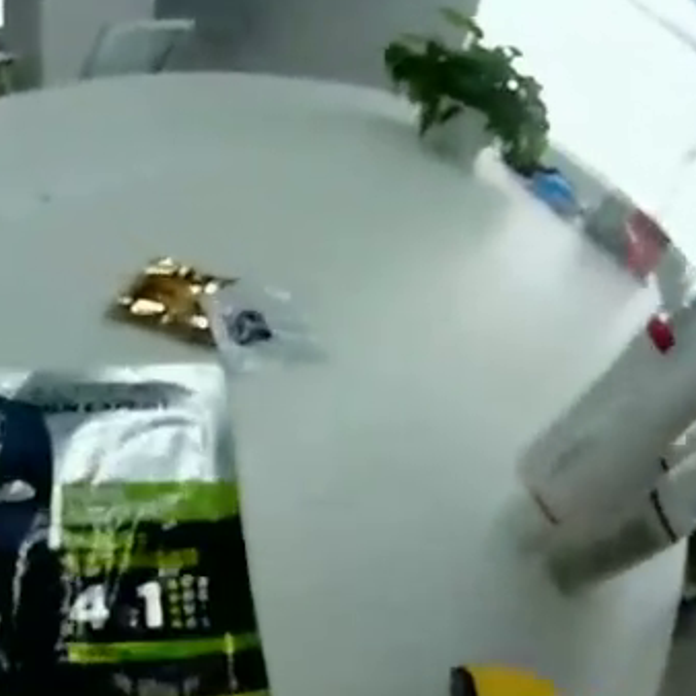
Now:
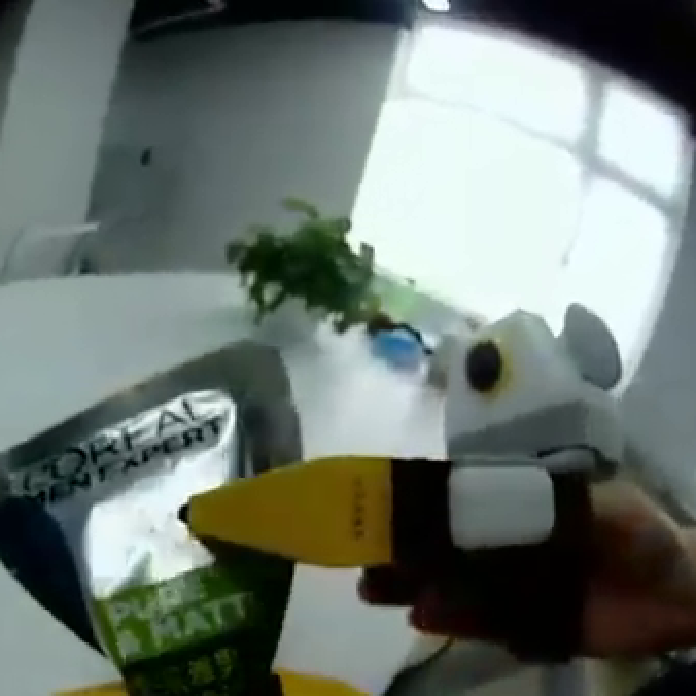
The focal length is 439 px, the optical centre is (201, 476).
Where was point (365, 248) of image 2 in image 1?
[533, 83]
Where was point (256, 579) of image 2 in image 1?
moved
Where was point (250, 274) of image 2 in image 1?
[403, 88]
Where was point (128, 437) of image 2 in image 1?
moved
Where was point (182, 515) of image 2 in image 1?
moved
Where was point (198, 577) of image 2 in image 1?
moved
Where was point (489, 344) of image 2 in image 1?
moved
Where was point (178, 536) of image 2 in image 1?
moved
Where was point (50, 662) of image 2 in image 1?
[413, 646]
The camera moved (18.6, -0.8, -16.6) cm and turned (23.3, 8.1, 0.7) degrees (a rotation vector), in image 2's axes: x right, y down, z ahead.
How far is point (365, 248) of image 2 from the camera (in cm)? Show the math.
Match in image 1: (533, 83)
Lens distortion: too large to triangulate
Estimated depth ≈ 97.9 cm
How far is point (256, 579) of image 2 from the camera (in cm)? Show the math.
Match in image 1: it moved, so can't triangulate
Estimated depth ≈ 10.5 cm
